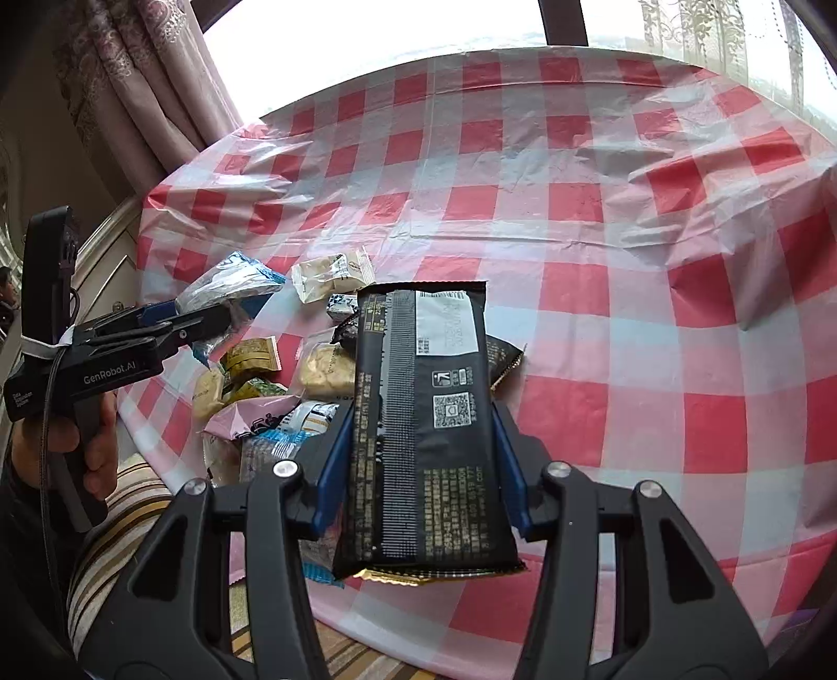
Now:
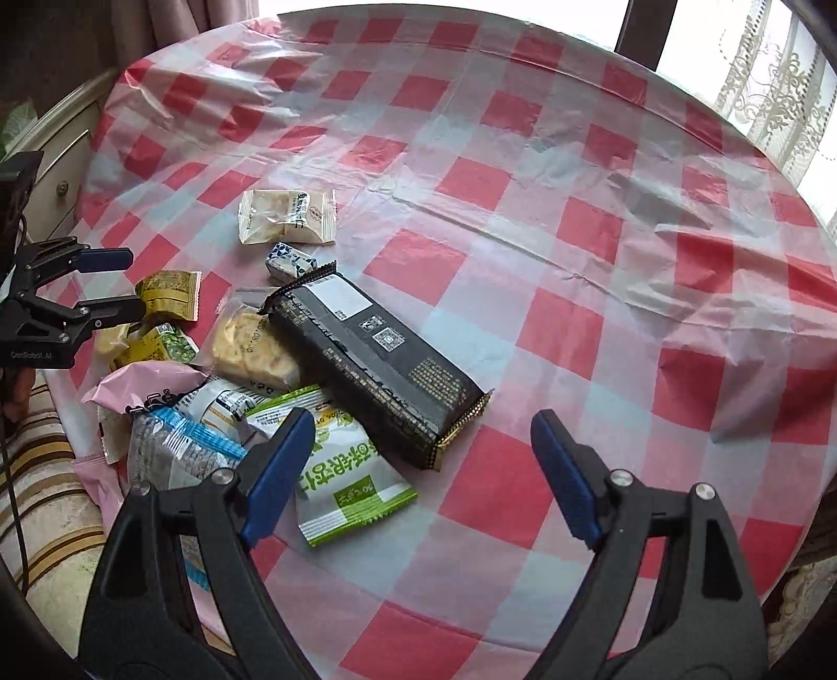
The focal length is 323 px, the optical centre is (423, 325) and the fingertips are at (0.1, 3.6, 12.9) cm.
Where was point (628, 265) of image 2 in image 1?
[615, 218]
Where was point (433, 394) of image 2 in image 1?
[476, 358]
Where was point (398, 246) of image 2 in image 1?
[426, 270]
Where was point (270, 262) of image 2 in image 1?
[330, 310]
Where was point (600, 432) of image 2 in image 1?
[633, 356]
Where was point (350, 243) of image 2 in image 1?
[388, 280]
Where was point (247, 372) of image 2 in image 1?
[332, 388]
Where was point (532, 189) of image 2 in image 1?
[517, 190]
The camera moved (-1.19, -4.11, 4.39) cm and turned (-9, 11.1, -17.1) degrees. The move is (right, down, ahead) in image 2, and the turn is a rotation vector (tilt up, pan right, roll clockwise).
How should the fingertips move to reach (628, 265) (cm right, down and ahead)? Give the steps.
Same point in image 1: (615, 218)
Lens distortion: too large to triangulate
Depth: about 22.7 cm
Right of the camera: about 17.0 cm
Down from the camera: about -5.0 cm
From the fingertips = (right, down, depth) - fingertips = (17.0, -5.0, 22.7) - (0.1, 3.6, 12.9) = (16.9, -8.6, 9.8) cm
Between the fingers? no
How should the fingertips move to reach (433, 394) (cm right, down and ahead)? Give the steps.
Same point in image 1: (476, 358)
Lens distortion: small
With the camera's turn undone = (476, 358) rotated by (9, -11.1, 17.1) degrees = (409, 312)
Disparity in y = 312 - 394 = -82 px
Pixels from centre = 312 - 325 = -13 px
Depth = (focal length * move down - pixels from centre * move ahead) / disparity = (323 * (-4.11) - (-13) * 4.39) / (-82) = (-1327.53 - (-57.07)) / (-82) = -1270.46 / (-82) = 15.5 cm
Right of the camera = (x - centre x) * depth / focal length = (433 - 423) * 15.5 / 323 = 0.5 cm
Down from the camera = (y - centre y) * depth / focal length = (394 - 325) * 15.5 / 323 = 3.3 cm
From the fingertips = (right, down, depth) - fingertips = (0.5, 3.3, 15.5) - (0.1, 3.6, 12.9) = (0.4, -0.3, 2.6) cm
Between the fingers? no
